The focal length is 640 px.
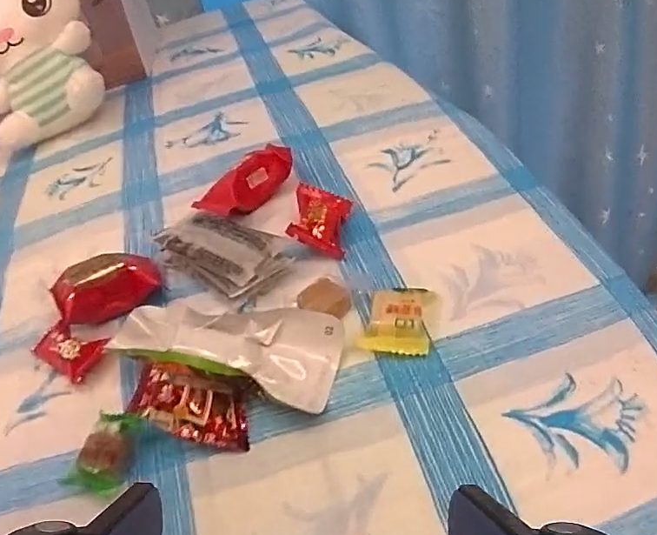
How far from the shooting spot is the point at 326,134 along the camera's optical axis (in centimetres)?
46.2

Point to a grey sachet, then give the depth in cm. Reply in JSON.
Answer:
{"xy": [220, 253], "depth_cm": 34.7}

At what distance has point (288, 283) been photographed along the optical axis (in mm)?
350

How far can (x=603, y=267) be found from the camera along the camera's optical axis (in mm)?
315

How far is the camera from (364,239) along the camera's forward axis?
0.37m

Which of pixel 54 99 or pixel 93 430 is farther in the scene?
pixel 54 99

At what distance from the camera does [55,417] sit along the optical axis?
303 mm

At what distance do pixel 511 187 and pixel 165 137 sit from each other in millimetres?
276

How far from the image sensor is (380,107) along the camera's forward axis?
18.87 inches

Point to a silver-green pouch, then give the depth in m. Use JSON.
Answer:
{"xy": [237, 353], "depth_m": 0.285}

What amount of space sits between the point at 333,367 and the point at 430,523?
8.7 centimetres

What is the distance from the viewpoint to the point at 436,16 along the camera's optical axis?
2.640 ft

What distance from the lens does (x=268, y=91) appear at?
0.54m

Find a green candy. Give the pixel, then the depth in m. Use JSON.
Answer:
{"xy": [102, 458], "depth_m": 0.262}

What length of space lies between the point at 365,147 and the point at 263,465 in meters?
0.25

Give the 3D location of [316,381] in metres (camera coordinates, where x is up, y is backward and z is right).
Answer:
(-0.049, -0.278, -0.005)

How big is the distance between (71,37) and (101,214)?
202mm

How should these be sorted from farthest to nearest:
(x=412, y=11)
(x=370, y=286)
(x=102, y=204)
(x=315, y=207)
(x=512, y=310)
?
(x=412, y=11), (x=102, y=204), (x=315, y=207), (x=370, y=286), (x=512, y=310)

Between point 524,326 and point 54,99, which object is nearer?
point 524,326

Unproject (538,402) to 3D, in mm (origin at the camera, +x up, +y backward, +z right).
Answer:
(-55, -261, 89)

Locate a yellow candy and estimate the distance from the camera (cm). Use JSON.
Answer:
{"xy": [398, 323], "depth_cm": 29.6}

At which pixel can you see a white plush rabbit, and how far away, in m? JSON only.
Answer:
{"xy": [33, 62], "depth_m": 0.519}
